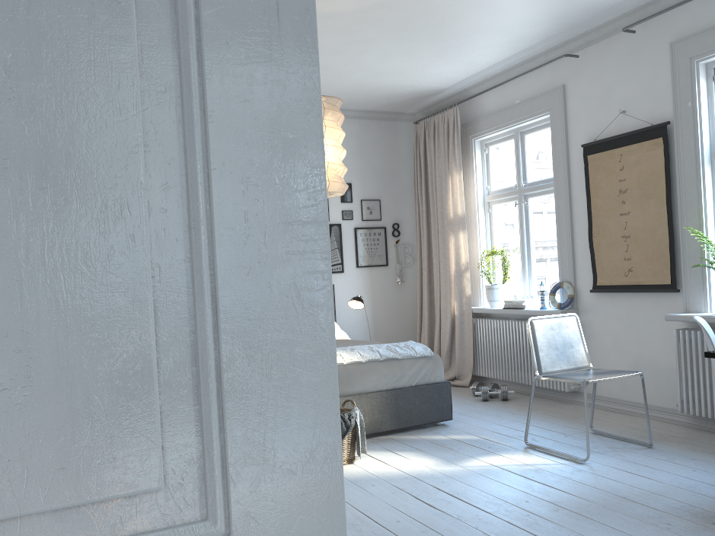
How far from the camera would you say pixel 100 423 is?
603 mm

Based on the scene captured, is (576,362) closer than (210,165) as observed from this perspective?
No

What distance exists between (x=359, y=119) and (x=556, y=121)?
2320 millimetres

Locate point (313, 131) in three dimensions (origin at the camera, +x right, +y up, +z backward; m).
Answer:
(-0.05, 0.14, -0.70)

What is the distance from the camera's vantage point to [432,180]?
6773 mm

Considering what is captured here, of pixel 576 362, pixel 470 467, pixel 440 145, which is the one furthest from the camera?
pixel 440 145

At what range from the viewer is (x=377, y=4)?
429cm

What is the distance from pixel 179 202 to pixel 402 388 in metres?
4.18

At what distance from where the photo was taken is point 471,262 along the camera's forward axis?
6.57 meters

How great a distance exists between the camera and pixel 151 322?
625mm

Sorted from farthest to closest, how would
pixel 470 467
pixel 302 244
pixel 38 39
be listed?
pixel 470 467
pixel 302 244
pixel 38 39

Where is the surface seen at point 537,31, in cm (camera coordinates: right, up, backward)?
(131, 172, -493)

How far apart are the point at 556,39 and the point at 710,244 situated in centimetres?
200

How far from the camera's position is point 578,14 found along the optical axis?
15.2 ft

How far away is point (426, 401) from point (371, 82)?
9.49ft

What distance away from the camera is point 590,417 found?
439cm

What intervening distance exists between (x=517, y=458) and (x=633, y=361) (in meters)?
1.49

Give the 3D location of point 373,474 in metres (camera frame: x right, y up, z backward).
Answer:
(0.09, -1.16, -3.78)

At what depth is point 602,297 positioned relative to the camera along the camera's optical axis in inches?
200

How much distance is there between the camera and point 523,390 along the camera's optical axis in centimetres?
591

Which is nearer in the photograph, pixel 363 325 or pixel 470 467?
pixel 470 467

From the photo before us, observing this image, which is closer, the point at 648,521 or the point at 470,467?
the point at 648,521

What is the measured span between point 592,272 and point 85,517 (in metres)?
5.02
